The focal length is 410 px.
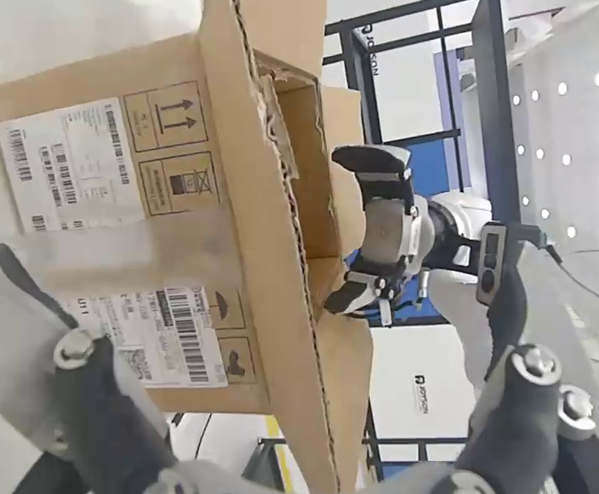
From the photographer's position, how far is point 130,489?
0.208 ft

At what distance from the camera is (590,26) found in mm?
4463

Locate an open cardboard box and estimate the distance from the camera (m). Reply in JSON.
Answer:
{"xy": [168, 156], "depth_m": 0.232}

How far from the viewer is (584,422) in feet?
0.252

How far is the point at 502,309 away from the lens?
0.108 metres

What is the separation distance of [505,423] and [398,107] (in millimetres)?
3158

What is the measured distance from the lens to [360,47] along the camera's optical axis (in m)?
1.070

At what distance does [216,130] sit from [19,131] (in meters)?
0.139

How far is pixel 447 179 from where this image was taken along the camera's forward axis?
3.009 metres

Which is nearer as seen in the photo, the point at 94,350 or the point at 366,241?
the point at 94,350

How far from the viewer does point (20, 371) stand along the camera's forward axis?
3.14 inches

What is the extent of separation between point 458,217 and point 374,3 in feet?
9.327

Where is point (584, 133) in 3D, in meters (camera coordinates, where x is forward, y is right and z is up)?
(4.896, 3.639, 1.448)

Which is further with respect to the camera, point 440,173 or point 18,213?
point 440,173

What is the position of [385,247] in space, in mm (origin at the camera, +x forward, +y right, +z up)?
(352, 74, -1)

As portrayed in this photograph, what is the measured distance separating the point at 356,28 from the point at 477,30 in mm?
334

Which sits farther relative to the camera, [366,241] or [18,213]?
[366,241]

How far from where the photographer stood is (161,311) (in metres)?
0.266
